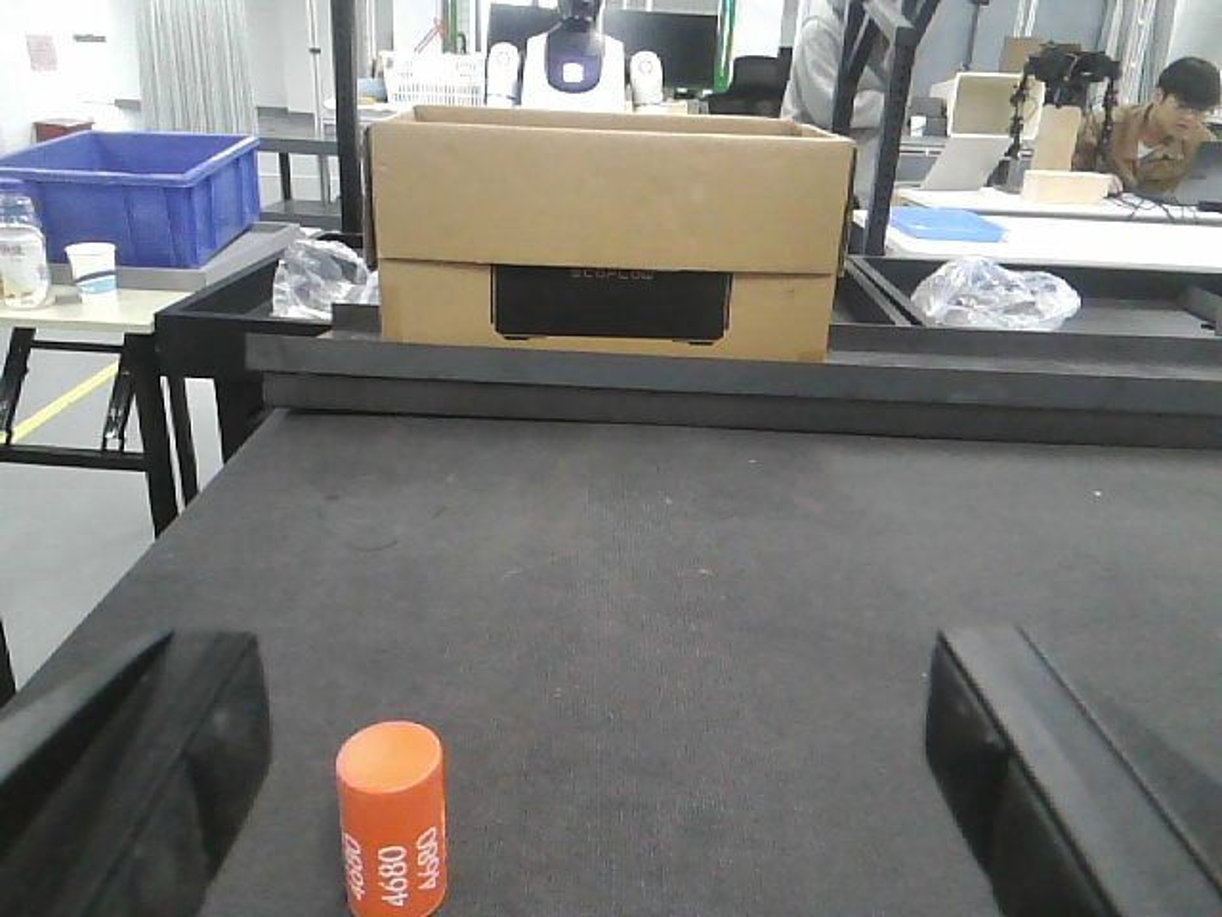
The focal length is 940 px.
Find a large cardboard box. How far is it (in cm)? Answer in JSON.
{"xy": [548, 230], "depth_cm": 90.3}
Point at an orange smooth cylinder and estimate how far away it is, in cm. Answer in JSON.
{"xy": [392, 765], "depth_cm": 40.4}
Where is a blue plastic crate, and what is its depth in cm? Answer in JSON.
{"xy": [172, 199], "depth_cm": 144.3}
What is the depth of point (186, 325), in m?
1.31
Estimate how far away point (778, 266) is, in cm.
93.0
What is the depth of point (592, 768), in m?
0.51
